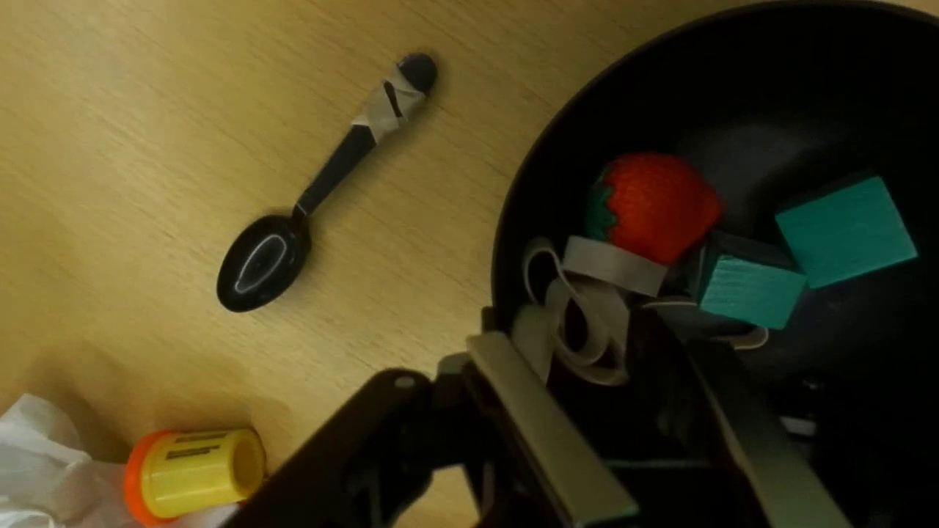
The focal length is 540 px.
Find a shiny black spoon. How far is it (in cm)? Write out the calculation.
Location: (268, 250)
Edge pixels: (223, 304), (437, 73)
Span in the image = √((437 − 223)² + (304 − 73)²) = 315 px
Real span ≈ 15.3 cm
Depth = focal length × real span ÷ span in the image = 540 × 15.3 ÷ 315 = 26.2 cm
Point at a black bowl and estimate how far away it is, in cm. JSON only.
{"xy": [783, 92], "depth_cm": 19.4}
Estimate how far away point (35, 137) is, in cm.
28.0
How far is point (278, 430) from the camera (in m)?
0.315
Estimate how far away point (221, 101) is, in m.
0.255
